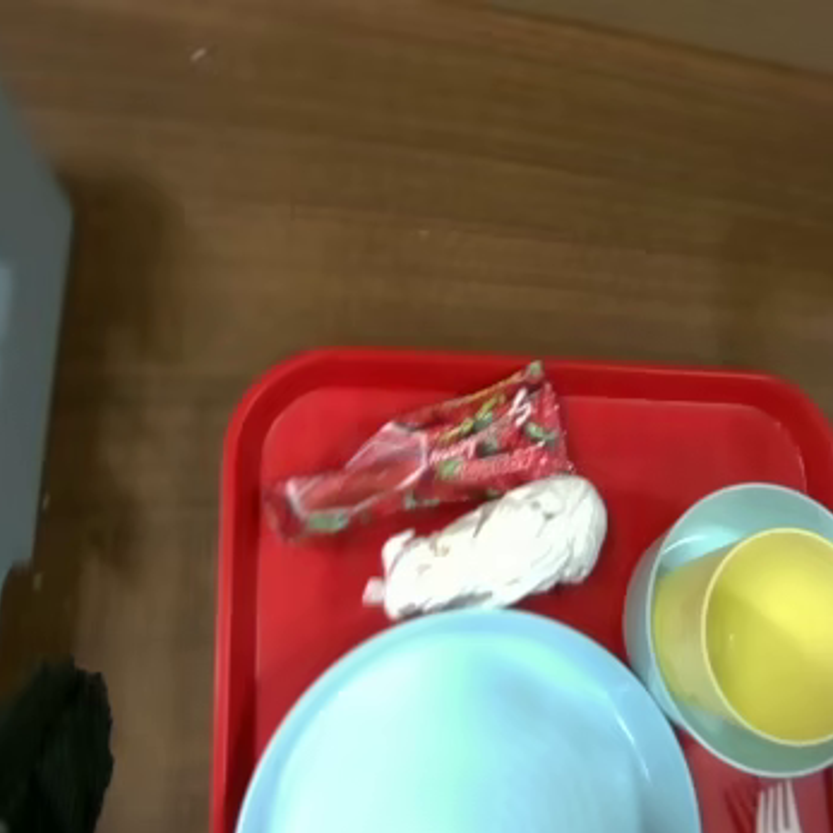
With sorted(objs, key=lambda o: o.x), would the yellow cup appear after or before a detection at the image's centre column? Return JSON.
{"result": "after"}
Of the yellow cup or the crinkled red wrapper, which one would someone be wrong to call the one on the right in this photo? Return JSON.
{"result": "the crinkled red wrapper"}
